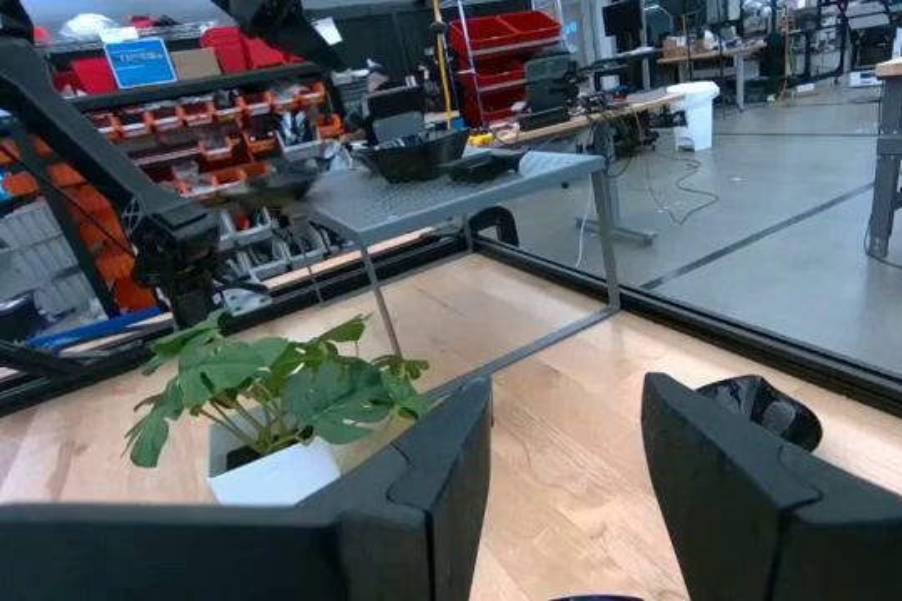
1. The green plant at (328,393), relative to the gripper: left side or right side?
left
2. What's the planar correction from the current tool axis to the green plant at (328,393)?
left: 112 millimeters / down: 97 millimeters
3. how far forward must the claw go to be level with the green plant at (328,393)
167 millimeters
